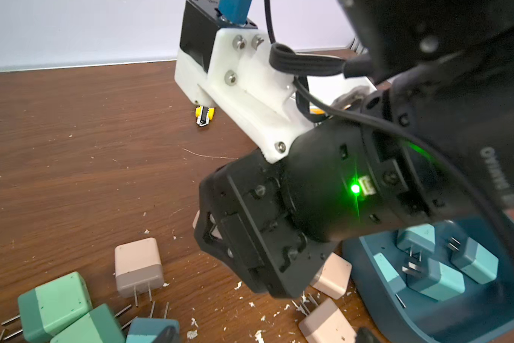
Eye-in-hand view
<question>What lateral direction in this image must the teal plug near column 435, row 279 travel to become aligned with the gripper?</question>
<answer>left</answer>
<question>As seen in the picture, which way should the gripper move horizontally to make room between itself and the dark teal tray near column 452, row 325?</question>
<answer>left</answer>
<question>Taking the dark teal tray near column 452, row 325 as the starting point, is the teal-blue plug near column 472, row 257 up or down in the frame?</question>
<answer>up</answer>
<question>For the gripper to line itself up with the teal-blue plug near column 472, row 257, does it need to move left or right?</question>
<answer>right</answer>
